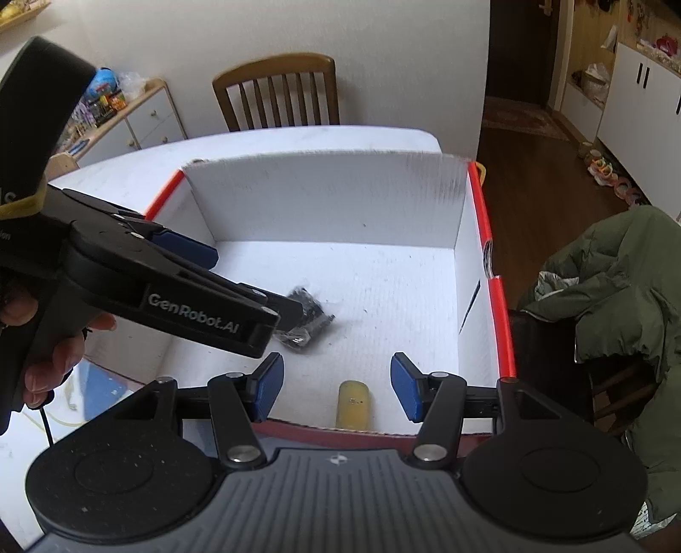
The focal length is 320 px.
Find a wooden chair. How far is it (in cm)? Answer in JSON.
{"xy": [277, 89], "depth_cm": 100.5}
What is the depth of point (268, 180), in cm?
28.7
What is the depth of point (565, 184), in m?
1.499
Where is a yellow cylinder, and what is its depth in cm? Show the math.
Position in the image: (353, 404)
Edge pixels: (337, 404), (370, 406)
Apparent size = √((370 - 337)² + (406 - 404)²) = 33 px
True size ≈ 2.3 cm
Distance = focal length × true size / apparent size = 320 × 2.3 / 33 = 22.3 cm
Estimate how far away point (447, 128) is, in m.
1.119
